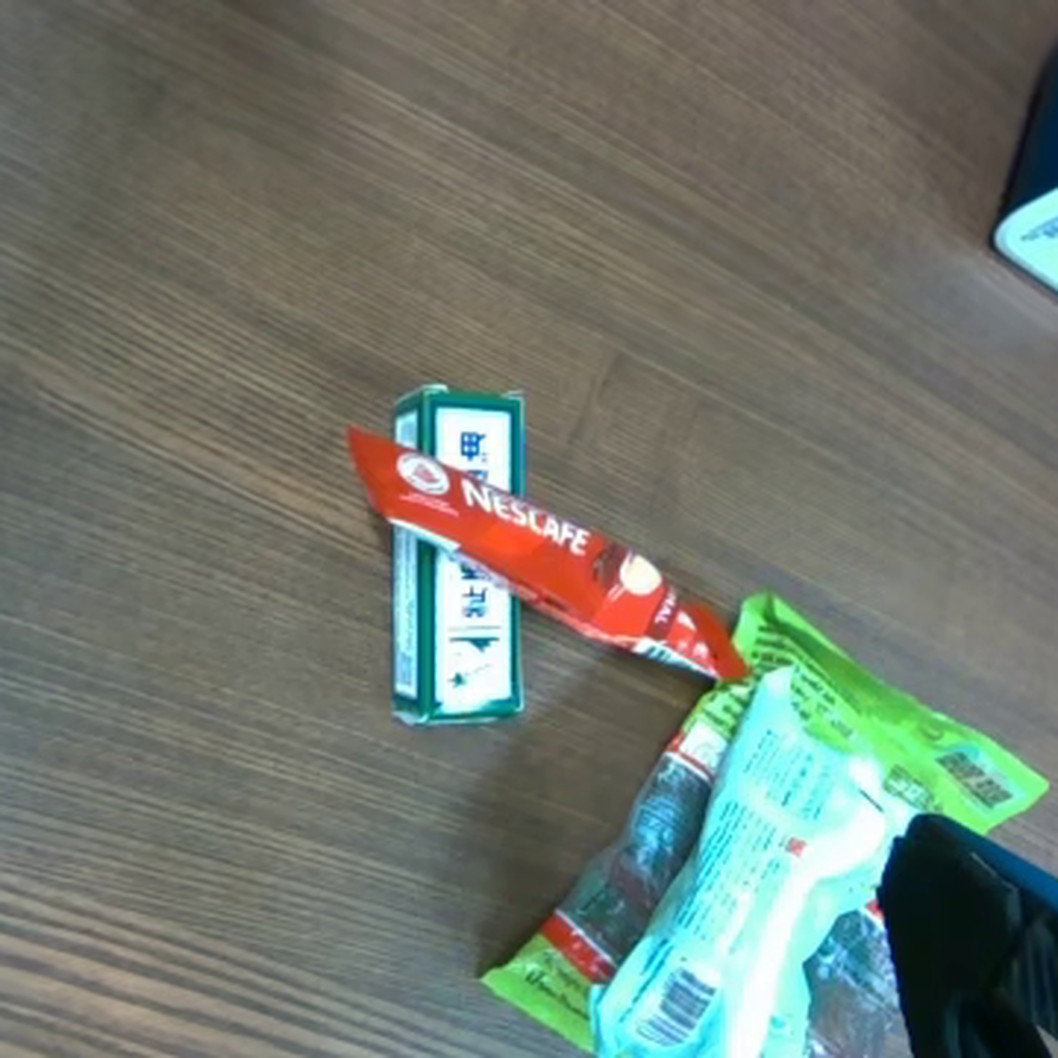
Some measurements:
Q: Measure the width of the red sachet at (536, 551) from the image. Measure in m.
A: 0.025
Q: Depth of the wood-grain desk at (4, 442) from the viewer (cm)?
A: 26.2
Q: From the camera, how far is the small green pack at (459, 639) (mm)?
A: 272
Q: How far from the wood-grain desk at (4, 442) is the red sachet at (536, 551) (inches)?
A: 6.0
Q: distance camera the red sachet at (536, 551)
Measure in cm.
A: 27.7
